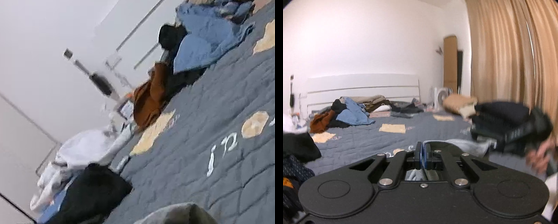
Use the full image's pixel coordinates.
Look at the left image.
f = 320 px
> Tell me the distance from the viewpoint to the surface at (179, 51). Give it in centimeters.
120.0 centimeters
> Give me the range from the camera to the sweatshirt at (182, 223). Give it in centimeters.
10.3 centimeters
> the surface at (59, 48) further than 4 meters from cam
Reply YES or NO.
NO
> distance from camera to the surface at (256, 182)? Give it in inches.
15.6 inches
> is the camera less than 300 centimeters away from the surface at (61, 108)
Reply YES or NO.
YES
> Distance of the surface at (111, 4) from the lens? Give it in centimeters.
194.6 centimeters
